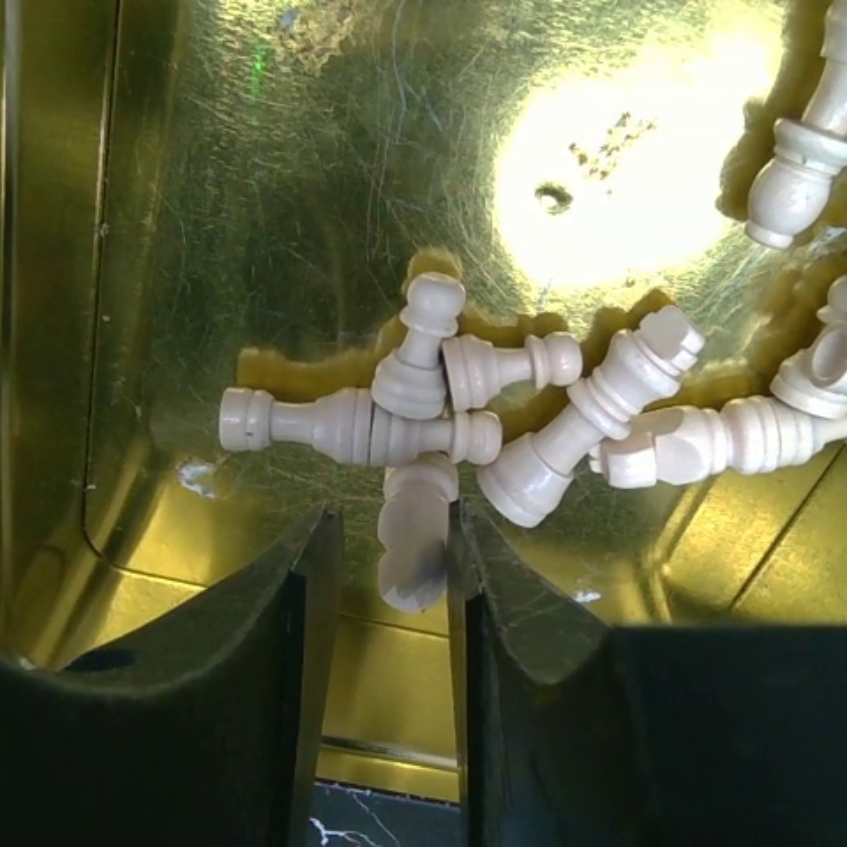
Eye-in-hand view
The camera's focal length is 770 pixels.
Ignoring sideways offset, the gold tray at 254,145 is ahead of the fingertips along the gripper's pointing direction by 2 inches.
The tan pawn at 757,436 lies to the gripper's right.
The lateral offset of the gold tray at 254,145 from the gripper fingertips is 1 inch left.
